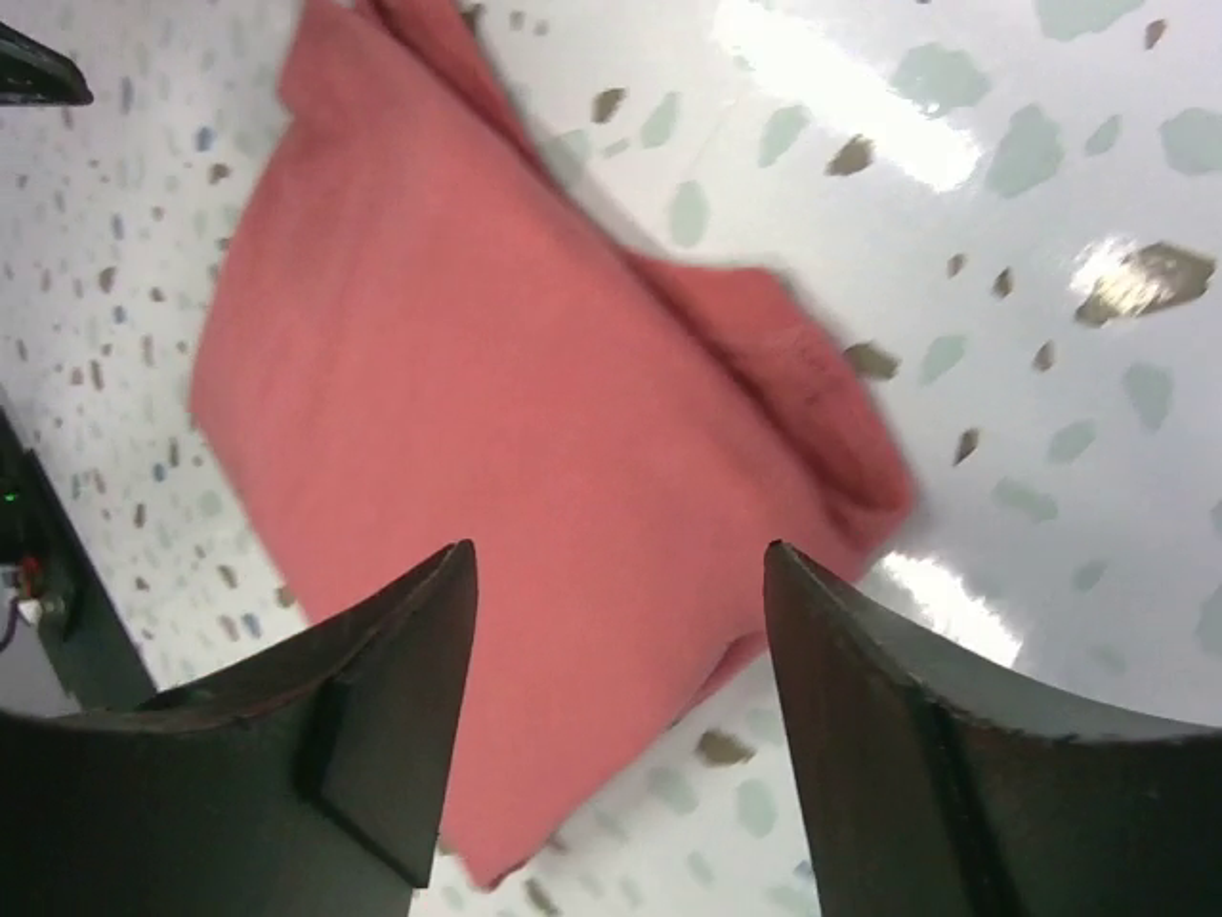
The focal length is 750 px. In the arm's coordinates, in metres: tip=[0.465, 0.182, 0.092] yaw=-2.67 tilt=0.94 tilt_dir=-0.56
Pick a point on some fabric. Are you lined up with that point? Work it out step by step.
Fabric: pixel (440, 363)
Where the gripper would land, going straight down: (772, 510)
Error right in the image ≈ -0.128 m
Error up in the image ≈ 0.042 m
Image right, in the arm's axes = (cos(yaw), sin(yaw)) = (cos(-2.67), sin(-2.67)) = (-0.891, -0.454)
Image up, in the arm's axes = (-sin(yaw), cos(yaw)) = (0.454, -0.891)
Move = error right * image right + error up * image up = -0.128 * (-0.891, -0.454) + 0.042 * (0.454, -0.891) = (0.133, 0.021) m
New position = tip + move = (0.465, 0.182) + (0.133, 0.021) = (0.598, 0.203) m
Length of the move = sqrt(0.133^2 + 0.021^2) = 0.135 m
Lined up (within 0.02 m)? 0.135 >= 0.02, so no
